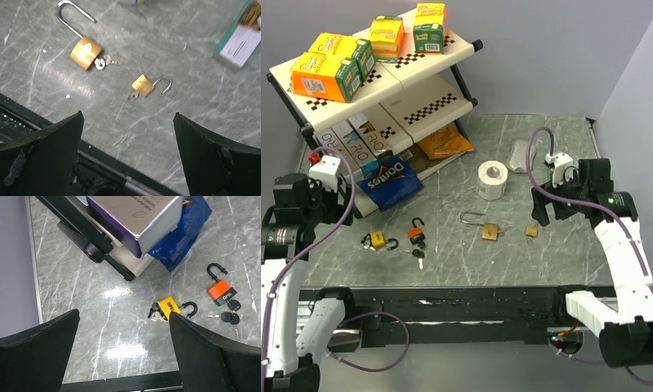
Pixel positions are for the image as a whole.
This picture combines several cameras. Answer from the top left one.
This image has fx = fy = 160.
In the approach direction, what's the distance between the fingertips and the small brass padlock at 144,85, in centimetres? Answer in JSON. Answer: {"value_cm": 14.3}
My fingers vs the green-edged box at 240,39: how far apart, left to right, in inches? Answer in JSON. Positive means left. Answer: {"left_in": -7.4}
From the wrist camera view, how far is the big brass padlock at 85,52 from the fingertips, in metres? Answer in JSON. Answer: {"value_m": 0.216}
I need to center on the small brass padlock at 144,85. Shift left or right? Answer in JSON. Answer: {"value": "right"}
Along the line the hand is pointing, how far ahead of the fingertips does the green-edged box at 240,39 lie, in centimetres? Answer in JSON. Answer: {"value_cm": 17.1}
